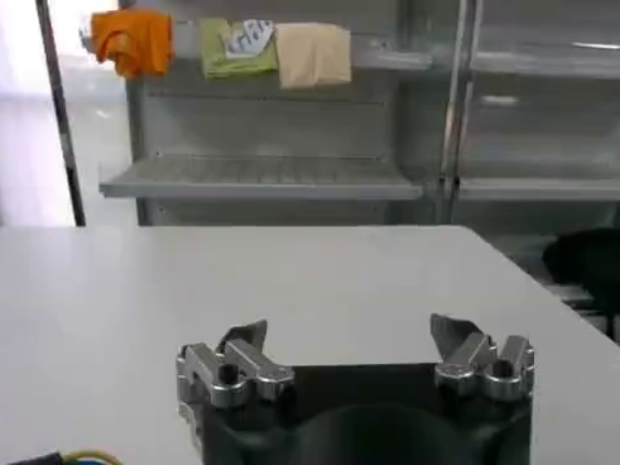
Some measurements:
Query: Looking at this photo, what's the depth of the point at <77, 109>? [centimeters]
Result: 168.8 centimeters
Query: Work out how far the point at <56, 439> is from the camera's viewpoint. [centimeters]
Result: 27.6 centimeters
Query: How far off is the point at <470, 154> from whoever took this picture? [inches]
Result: 62.0 inches
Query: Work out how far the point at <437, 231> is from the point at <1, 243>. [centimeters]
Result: 63.4 centimeters
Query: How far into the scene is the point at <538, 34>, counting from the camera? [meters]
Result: 1.476 meters
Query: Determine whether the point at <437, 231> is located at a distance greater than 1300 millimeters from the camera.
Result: no
